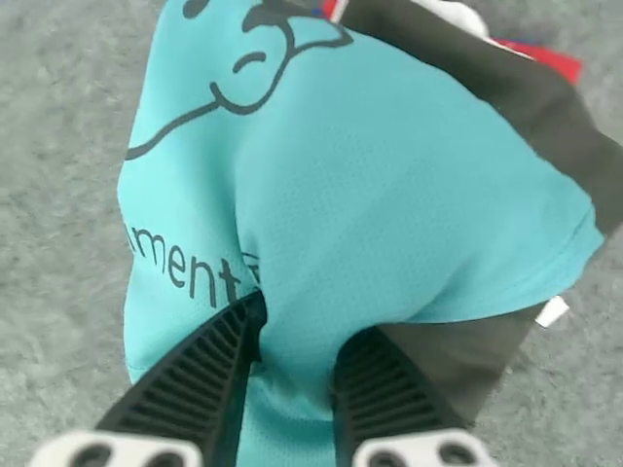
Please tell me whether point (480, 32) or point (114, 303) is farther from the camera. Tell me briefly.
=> point (114, 303)
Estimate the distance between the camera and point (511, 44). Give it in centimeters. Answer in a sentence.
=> That's 26.2 cm.
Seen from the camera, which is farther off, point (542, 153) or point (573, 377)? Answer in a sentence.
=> It would be point (573, 377).
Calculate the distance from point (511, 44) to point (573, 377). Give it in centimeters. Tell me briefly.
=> 20.8 cm or so.
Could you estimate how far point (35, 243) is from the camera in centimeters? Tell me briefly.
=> Around 26.6 cm.
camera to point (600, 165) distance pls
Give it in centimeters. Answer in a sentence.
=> That's 18.4 cm.
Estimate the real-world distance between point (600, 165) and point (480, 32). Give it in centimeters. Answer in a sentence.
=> My estimate is 7.8 cm.
